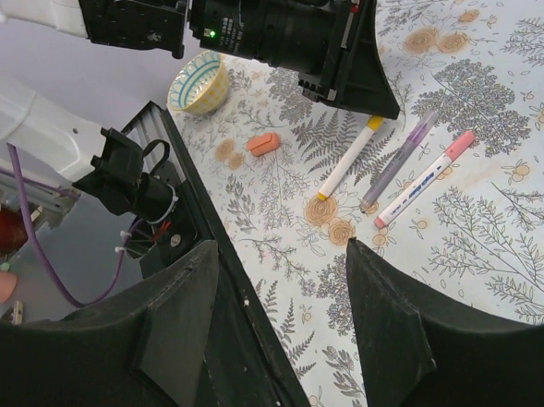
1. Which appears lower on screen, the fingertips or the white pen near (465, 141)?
The fingertips.
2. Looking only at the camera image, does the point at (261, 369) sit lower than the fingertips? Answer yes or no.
Yes.
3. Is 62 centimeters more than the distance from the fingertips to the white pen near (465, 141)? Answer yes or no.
Yes.
